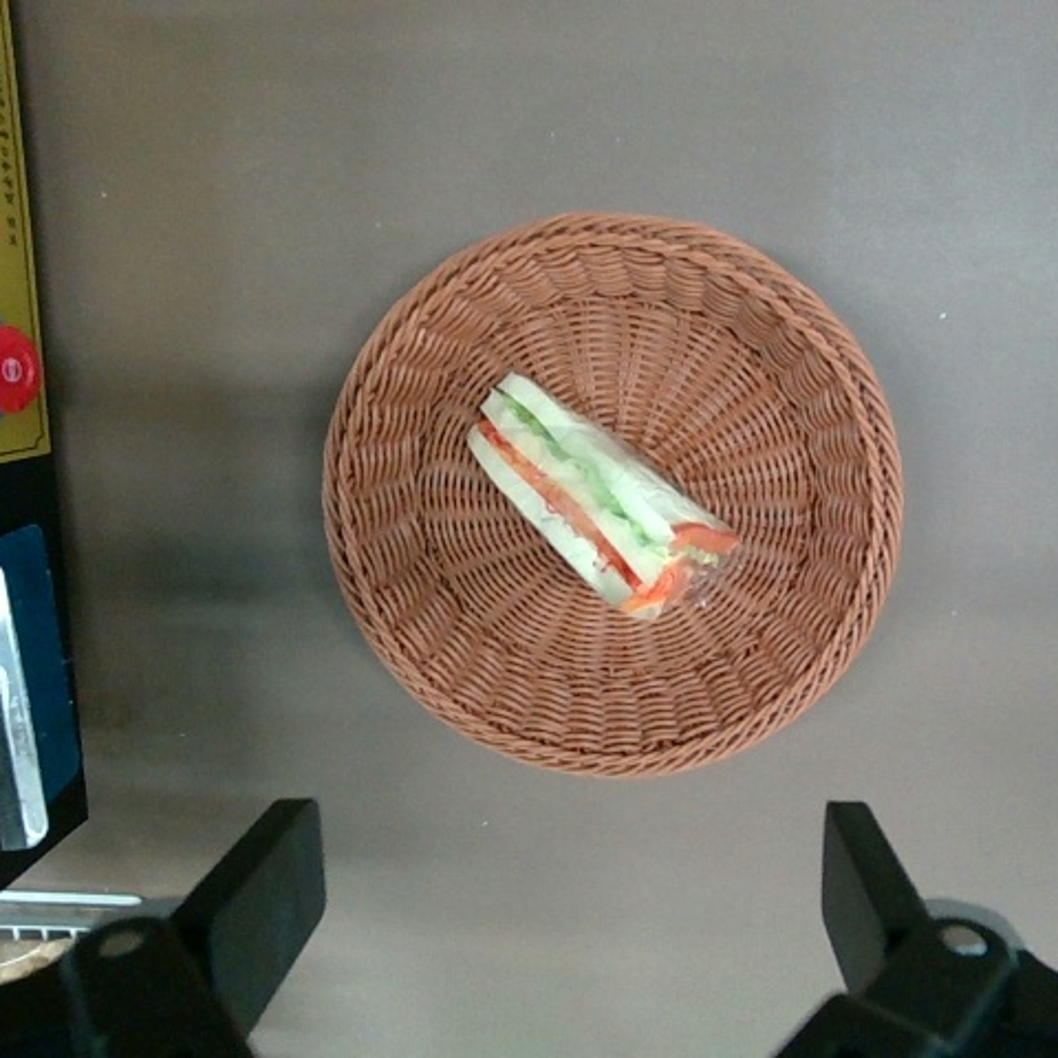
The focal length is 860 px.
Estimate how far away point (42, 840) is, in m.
0.474
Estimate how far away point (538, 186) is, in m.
0.439
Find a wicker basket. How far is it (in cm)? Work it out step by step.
Location: (406, 583)
Endpoints: (322, 495), (902, 495)
Size in pixels = 902 - 322 = 580 px
Physical size ~ 29.1 cm
Depth = focal length * physical size / size in pixels = 860 * 29.1 / 580 = 43.1 cm
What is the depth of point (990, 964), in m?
0.099
